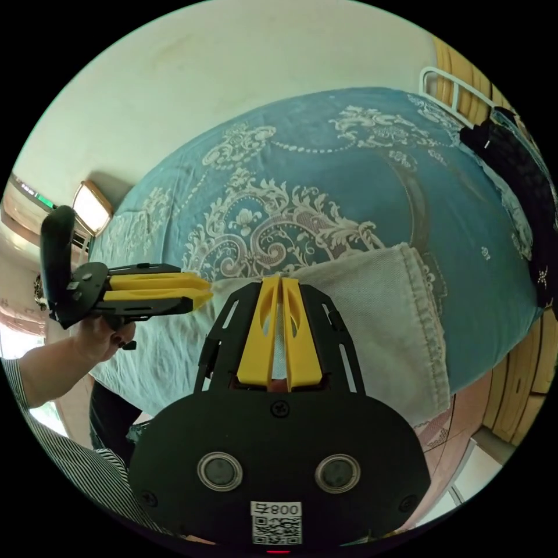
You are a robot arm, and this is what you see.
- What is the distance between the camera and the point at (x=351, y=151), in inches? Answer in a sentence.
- Relative to the camera, the point at (x=351, y=151) sits at a depth of 11.2 inches.
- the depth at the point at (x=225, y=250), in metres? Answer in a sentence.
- The distance between the lens and the point at (x=225, y=250) is 0.306 metres.
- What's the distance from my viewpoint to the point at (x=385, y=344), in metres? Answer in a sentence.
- The estimated depth of the point at (x=385, y=344) from the camera is 0.177 metres.
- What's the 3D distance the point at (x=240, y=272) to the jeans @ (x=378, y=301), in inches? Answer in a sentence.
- The direct distance between the point at (x=240, y=272) and the jeans @ (x=378, y=301) works out to 8.8 inches.
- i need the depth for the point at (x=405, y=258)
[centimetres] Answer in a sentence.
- Along the camera's viewing axis, the point at (x=405, y=258) is 19.2 centimetres out.
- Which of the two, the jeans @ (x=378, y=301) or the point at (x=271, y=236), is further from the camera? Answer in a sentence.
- When the jeans @ (x=378, y=301) and the point at (x=271, y=236) are compared by camera distance, the farther is the point at (x=271, y=236).
